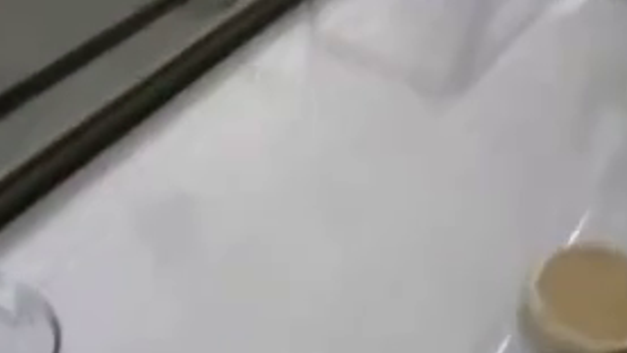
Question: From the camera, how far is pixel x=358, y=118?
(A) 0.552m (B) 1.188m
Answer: A

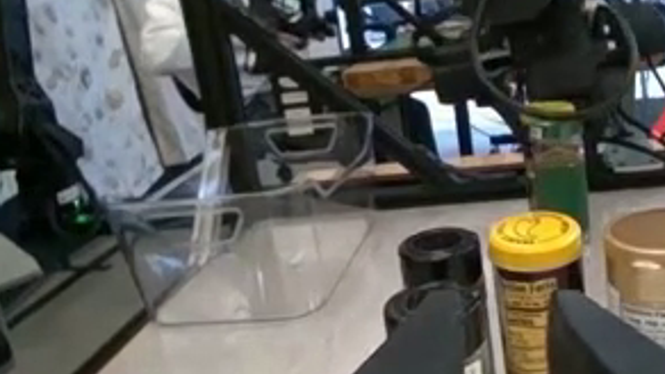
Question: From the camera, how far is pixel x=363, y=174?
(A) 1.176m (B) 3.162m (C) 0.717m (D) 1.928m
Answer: C

